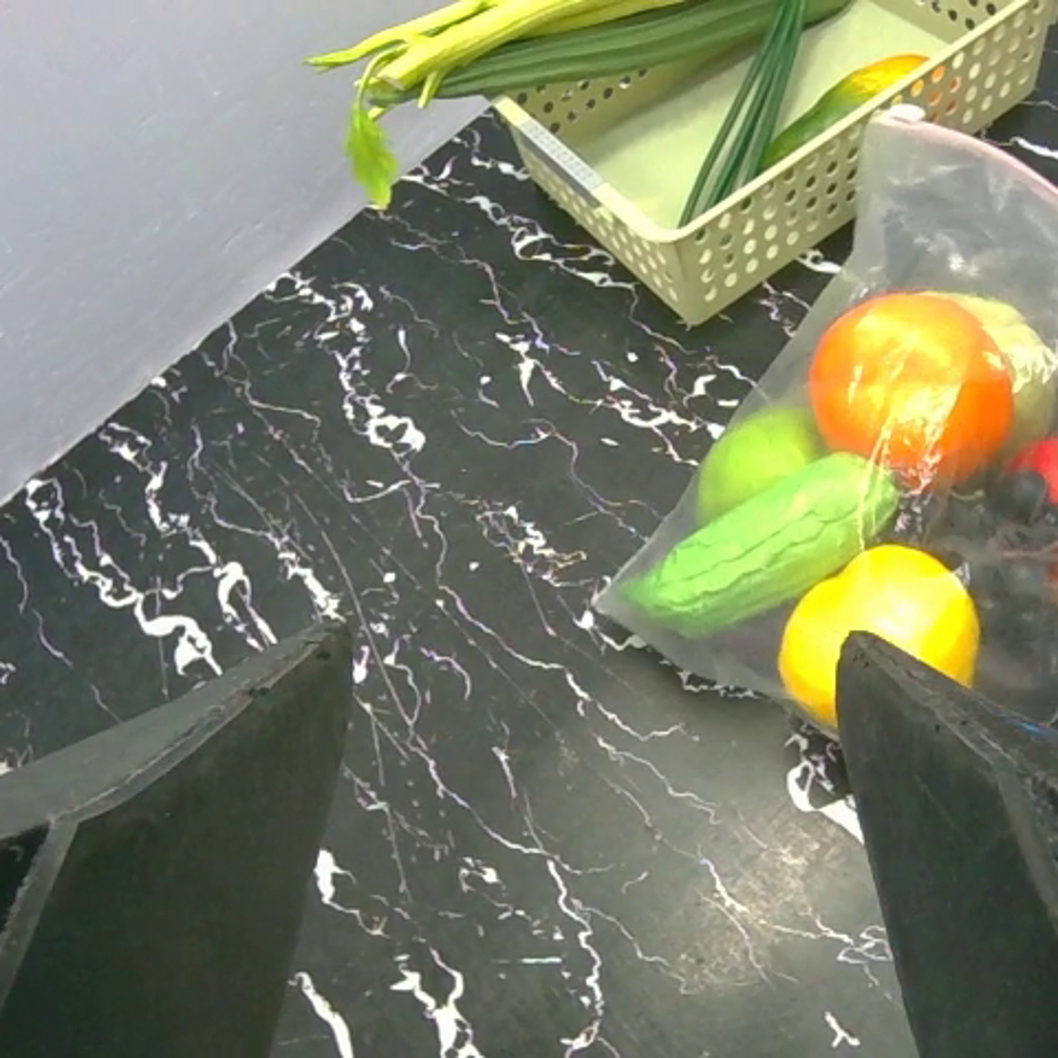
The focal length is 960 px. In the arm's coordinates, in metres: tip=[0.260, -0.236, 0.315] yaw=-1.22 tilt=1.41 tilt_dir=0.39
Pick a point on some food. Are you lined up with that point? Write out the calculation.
Food: pixel (781, 541)
Where the gripper would land, going straight down: (744, 927)
Offset right in the picture ≈ 0.031 m
Offset up in the picture ≈ 0.126 m
Picture right, in the arm's axes = (cos(yaw), sin(yaw)) = (cos(-1.22), sin(-1.22)) = (0.344, -0.939)
Picture up, in the arm's axes = (-sin(yaw), cos(yaw)) = (0.939, 0.344)
Move = offset right × picture right + offset up × picture up = 0.031 × (0.344, -0.939) + 0.126 × (0.939, 0.344) = (0.129, 0.014) m
New position = tip + move = (0.260, -0.236) + (0.129, 0.014) = (0.389, -0.222) m
Distance to move = √(0.129² + 0.014²) = 0.130 m
Lined up (within 0.02 m)? 0.130 ≥ 0.02, so no
